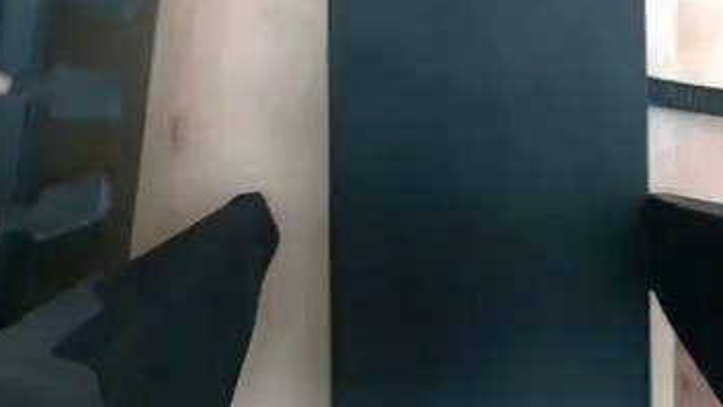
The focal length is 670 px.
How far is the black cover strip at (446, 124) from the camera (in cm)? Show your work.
Real size ~ 4.6 cm
Edges: (330, 124), (644, 124)
Apparent size = 644 - 330 = 314 px
Distance = focal length * real size / apparent size = 670 * 4.6 / 314 = 9.8 cm
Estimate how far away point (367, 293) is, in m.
0.099
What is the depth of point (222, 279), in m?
0.083
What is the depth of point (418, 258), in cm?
9.8
